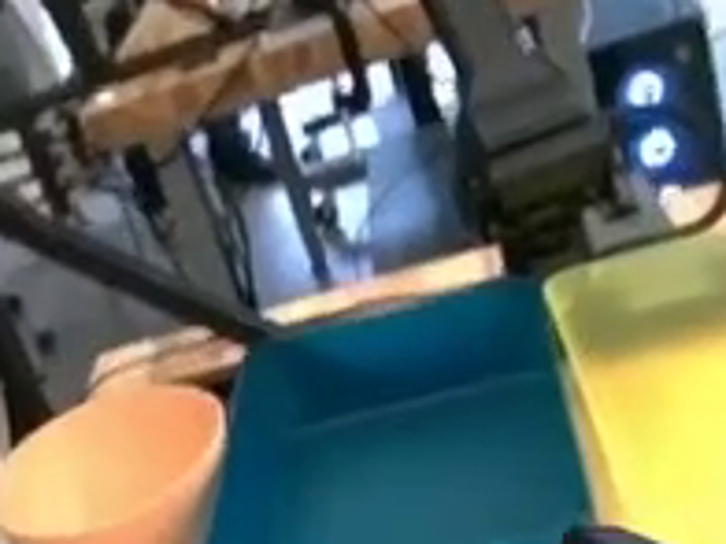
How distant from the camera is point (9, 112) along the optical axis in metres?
1.928

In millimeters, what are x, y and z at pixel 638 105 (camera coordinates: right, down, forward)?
(509, -314, 2542)

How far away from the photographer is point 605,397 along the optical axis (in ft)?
2.431

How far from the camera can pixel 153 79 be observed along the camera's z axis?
184.4cm

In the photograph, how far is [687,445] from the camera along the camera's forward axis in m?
0.678

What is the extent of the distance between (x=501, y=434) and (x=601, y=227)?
152 millimetres

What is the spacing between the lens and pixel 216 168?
192.8 cm

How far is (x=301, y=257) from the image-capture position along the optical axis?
2.993 metres

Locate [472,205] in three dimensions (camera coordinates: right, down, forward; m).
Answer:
(0.059, -0.038, 0.743)

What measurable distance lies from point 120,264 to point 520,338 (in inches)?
9.89

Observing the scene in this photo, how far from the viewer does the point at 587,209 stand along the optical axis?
0.777 meters

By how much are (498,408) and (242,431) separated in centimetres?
16.3

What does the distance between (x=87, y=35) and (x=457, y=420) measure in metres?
1.399

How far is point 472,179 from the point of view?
734 mm

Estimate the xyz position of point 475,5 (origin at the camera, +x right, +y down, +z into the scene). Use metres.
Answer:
(0.060, -0.153, 0.749)

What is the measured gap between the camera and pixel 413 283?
955 mm

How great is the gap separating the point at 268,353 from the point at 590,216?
215mm

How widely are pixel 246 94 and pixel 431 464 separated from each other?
1.160 metres
